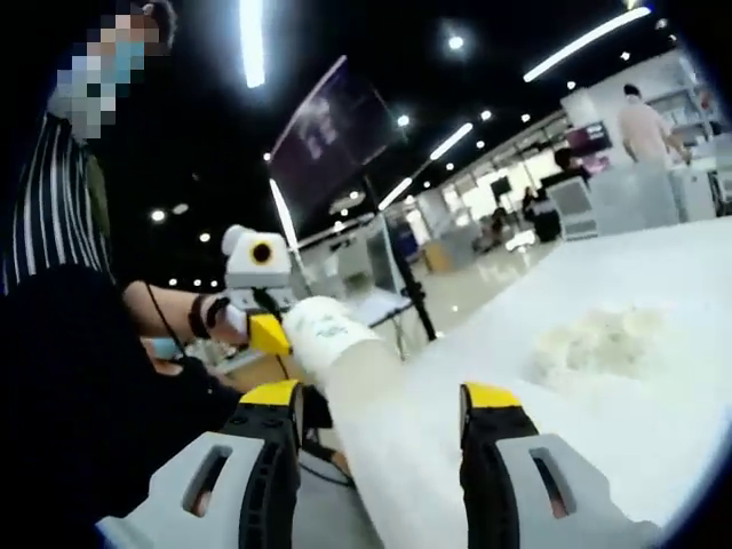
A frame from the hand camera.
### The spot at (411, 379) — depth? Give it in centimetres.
~55.0cm

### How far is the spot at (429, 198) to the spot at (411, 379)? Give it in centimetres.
~593.5cm

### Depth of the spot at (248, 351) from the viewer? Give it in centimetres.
~185.3cm

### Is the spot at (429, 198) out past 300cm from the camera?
yep

